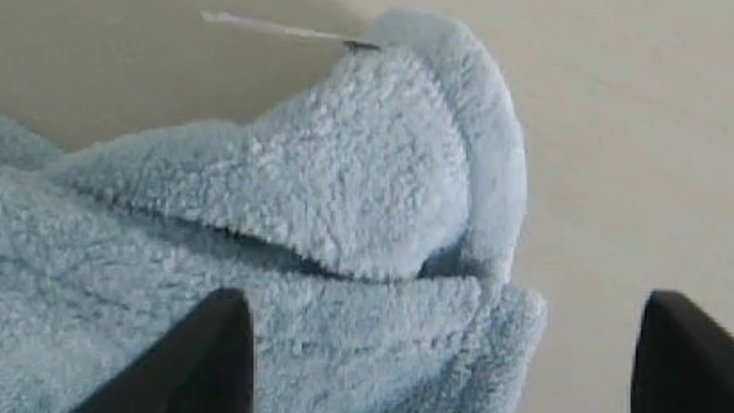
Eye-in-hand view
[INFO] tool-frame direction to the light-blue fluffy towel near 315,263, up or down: Down
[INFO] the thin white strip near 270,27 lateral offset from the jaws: 5.4 cm left
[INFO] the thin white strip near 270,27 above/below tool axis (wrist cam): 0.4 cm up
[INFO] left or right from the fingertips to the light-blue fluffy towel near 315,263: Left
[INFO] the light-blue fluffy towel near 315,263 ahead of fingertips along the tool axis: 10.3 cm
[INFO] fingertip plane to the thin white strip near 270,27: 16.3 cm
